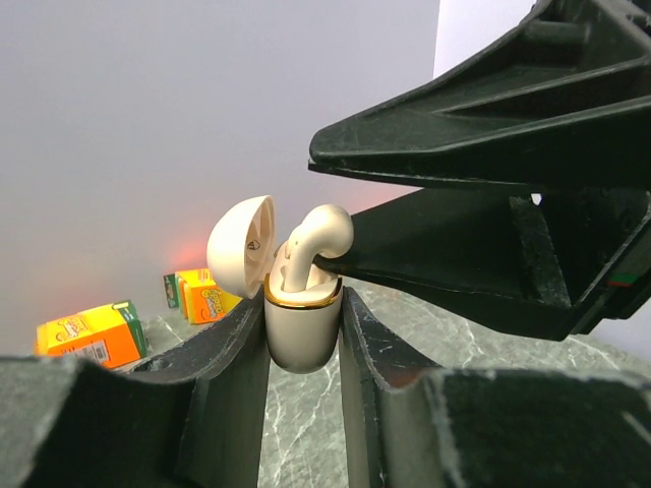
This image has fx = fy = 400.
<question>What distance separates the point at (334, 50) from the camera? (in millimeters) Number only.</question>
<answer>712</answer>
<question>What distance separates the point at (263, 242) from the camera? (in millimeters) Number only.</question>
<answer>133</answer>
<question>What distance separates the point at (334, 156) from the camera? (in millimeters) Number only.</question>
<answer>94</answer>
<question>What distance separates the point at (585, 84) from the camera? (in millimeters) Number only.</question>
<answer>93</answer>
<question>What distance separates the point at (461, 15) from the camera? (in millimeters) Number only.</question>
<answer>752</answer>
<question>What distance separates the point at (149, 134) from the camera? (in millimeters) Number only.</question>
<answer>604</answer>
